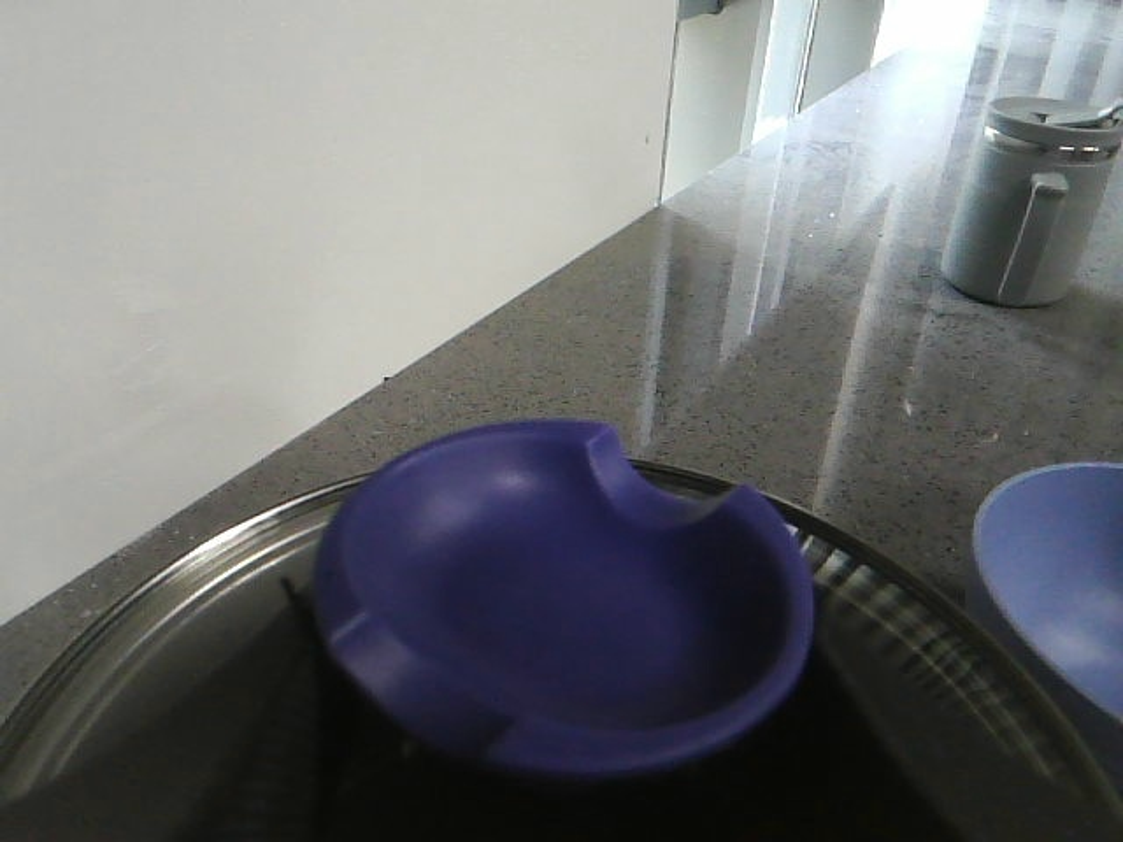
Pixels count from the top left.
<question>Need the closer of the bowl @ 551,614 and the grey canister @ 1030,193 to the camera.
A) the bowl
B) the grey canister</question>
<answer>A</answer>
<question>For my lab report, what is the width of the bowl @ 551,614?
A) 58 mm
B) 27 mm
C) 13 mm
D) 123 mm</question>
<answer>A</answer>
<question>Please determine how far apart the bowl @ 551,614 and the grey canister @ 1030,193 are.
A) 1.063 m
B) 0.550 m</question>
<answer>B</answer>
